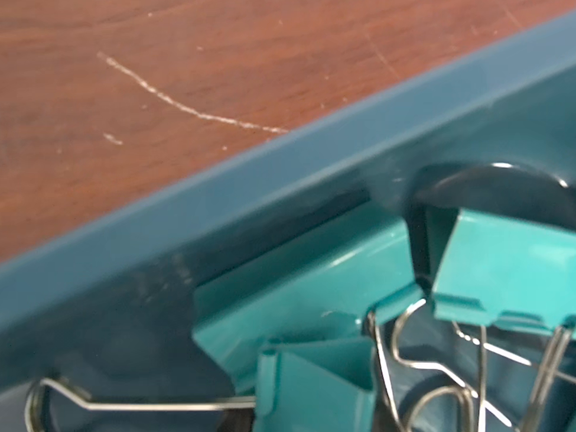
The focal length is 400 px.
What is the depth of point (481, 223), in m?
0.09
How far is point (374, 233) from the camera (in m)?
0.09
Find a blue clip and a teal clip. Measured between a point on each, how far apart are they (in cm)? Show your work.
Blue clip: at (522, 276), depth ≈ 9.7 cm
Teal clip: at (313, 379), depth ≈ 7.6 cm
Offset across the image ≈ 5.3 cm
Depth offset = 9.7 − 7.6 = 2.1 cm
Total distance = √(offset across the image² + depth offset²) = √(5.3² + 2.1²) = 5.7 cm
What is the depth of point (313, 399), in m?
0.07
